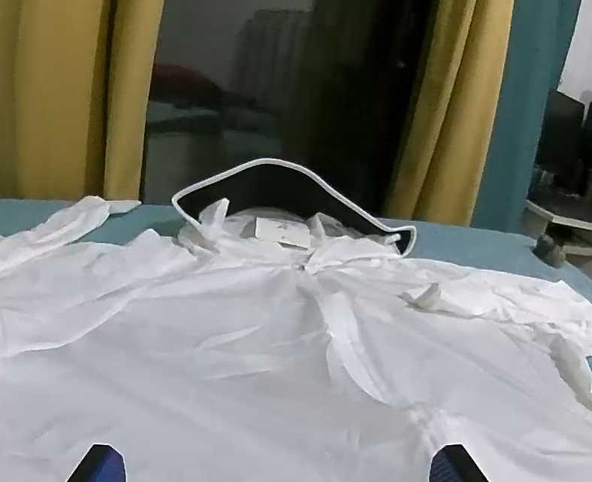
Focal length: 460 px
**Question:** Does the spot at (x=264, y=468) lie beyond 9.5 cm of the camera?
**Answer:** Yes

